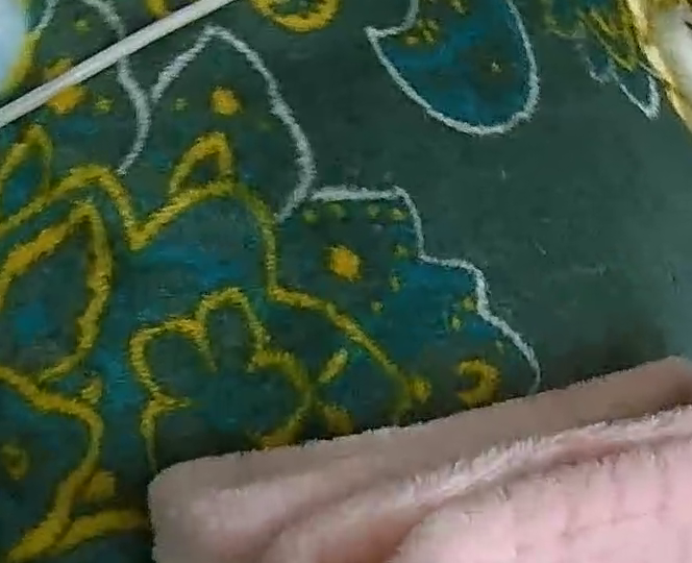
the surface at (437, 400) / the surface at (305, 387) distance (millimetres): 31
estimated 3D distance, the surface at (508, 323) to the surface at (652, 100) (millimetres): 110
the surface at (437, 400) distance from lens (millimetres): 143
